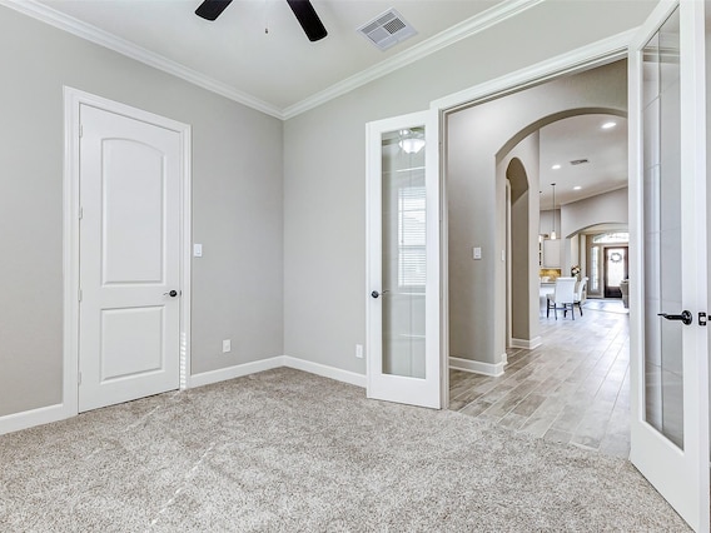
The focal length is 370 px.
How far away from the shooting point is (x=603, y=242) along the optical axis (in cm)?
1737

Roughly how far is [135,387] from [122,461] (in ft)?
3.77

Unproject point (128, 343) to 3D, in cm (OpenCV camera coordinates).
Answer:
(-191, 65, 309)

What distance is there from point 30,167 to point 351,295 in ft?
8.91

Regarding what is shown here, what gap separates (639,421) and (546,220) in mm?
13373

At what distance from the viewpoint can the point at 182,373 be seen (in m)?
3.43

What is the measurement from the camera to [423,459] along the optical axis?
7.07ft

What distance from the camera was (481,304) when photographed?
418 cm

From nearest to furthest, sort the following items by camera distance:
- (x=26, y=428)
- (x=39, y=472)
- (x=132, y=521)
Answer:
(x=132, y=521), (x=39, y=472), (x=26, y=428)

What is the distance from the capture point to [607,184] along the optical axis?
10.5 m

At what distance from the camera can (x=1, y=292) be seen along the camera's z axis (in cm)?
245

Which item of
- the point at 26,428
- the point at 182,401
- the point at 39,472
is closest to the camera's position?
the point at 39,472

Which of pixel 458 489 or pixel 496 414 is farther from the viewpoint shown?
pixel 496 414

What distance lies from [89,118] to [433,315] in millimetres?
3117

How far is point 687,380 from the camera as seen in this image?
1.64 meters

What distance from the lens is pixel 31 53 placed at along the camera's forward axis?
8.48 ft

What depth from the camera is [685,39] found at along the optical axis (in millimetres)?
1662

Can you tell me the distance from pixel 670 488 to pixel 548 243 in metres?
13.2

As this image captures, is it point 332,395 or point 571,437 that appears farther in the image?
point 332,395

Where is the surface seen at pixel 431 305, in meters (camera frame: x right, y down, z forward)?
(0.60, 0.32, 3.00)

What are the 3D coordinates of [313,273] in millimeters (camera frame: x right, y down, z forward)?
(-462, 75, 4063)

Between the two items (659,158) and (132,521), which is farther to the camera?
(659,158)

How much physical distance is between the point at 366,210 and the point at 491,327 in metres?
1.93
